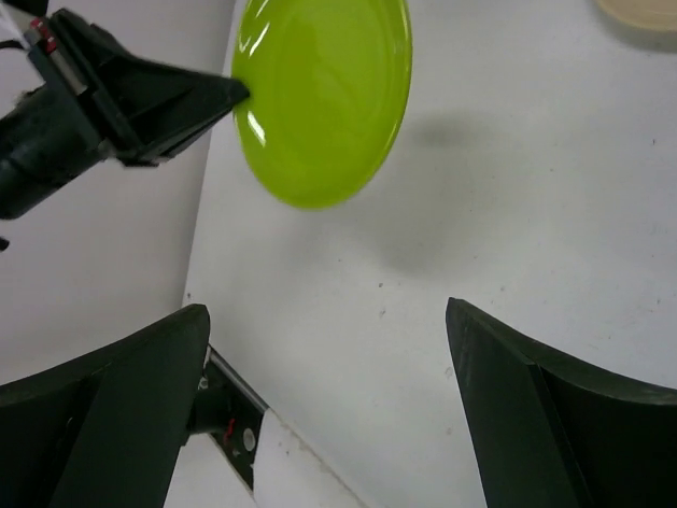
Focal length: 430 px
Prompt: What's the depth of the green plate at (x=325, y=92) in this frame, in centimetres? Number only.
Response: 24.6

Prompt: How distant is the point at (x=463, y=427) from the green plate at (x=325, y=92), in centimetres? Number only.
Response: 26.3

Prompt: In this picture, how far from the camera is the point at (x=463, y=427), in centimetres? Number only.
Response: 32.6

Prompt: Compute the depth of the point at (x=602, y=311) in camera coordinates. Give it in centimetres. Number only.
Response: 25.8

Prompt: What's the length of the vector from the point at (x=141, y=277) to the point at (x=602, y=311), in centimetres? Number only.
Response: 78.2

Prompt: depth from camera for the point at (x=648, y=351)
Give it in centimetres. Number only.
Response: 23.8

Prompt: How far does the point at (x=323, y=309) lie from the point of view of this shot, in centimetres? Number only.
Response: 47.8

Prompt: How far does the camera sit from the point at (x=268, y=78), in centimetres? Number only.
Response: 27.9

